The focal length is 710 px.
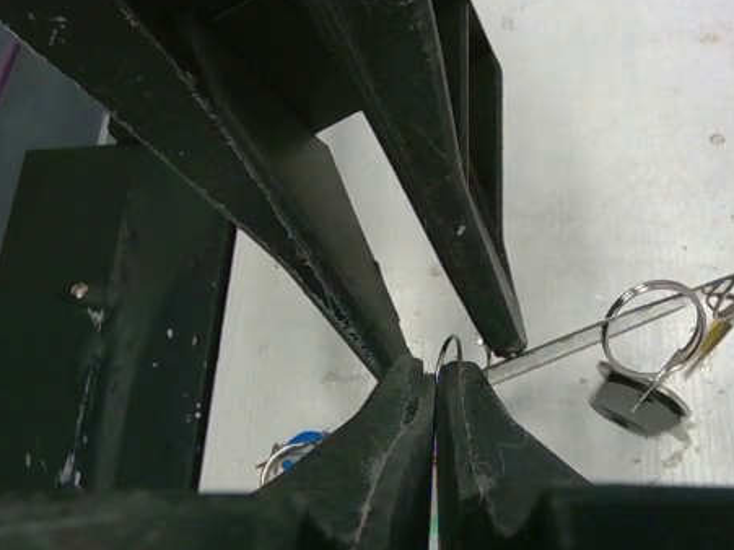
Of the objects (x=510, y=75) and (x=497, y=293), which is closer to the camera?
(x=497, y=293)

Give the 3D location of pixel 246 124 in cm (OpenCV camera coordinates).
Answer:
(-2.2, -2.8, 13.8)

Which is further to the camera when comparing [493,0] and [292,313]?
[493,0]

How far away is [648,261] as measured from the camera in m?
0.308

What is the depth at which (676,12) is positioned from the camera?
0.350m

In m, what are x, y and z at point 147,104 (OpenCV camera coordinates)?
(-0.039, -0.031, 0.133)

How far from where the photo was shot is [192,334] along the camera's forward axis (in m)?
0.360

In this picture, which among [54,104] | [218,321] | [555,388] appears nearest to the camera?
[555,388]

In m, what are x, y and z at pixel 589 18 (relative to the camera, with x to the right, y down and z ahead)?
(0.117, -0.135, 0.363)

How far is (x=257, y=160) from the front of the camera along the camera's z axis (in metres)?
0.137

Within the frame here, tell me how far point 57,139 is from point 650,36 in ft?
1.096

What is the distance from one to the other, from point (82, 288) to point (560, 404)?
252mm

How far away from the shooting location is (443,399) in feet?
0.401

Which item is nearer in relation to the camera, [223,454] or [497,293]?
[497,293]

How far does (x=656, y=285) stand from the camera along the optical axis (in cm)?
30.3

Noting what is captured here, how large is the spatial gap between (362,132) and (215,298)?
11.4 cm

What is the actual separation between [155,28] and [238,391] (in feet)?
0.780

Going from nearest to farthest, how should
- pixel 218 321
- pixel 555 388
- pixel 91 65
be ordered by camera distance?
pixel 91 65 → pixel 555 388 → pixel 218 321

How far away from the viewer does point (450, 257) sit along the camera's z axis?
14.1cm

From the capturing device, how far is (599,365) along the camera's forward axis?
0.298m

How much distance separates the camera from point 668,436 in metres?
0.280

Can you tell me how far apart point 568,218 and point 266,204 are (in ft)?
0.717
